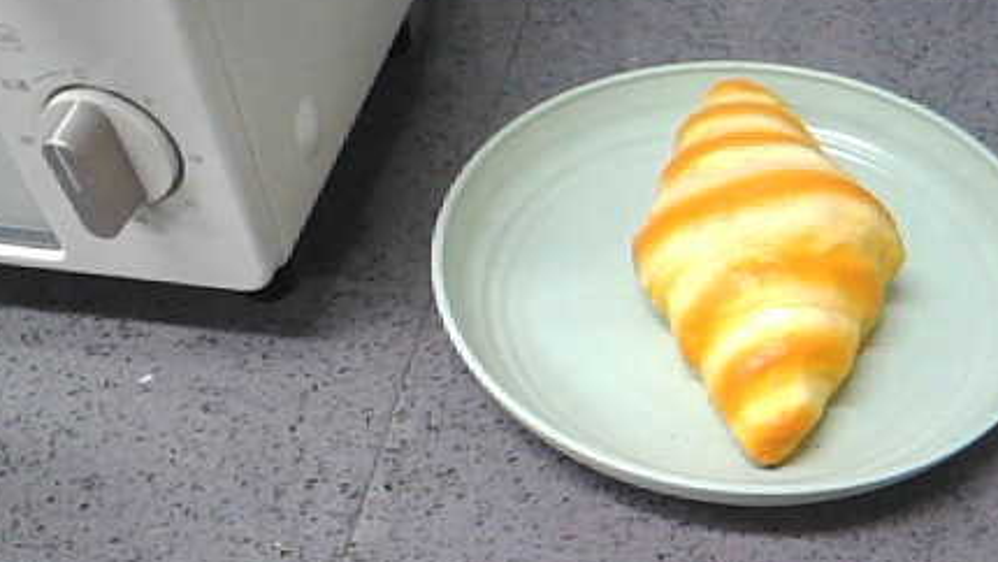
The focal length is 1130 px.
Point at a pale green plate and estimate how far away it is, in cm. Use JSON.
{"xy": [551, 321], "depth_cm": 36.5}
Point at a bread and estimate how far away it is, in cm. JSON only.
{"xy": [769, 256], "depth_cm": 32.8}
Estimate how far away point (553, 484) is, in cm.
33.0
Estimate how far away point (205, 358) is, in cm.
35.9
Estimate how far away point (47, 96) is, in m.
0.292
